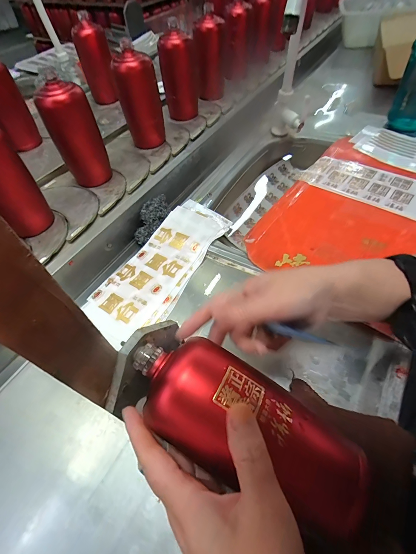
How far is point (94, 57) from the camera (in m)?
0.707
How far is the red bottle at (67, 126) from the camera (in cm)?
50.6
